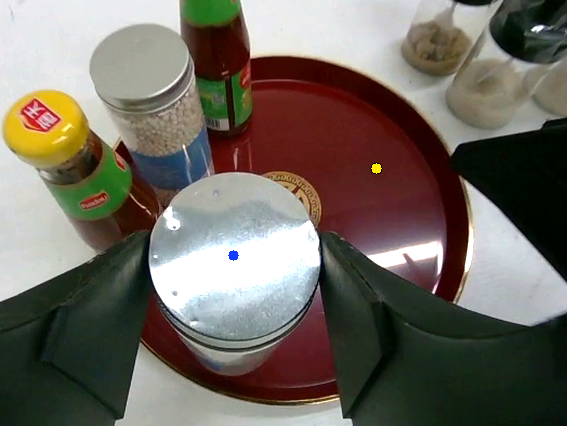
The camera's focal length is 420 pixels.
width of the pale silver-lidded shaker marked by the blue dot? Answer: Measured across, the pale silver-lidded shaker marked by the blue dot comes to 5.8 centimeters.
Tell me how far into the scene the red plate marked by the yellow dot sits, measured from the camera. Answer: The red plate marked by the yellow dot sits 37.3 centimeters from the camera.
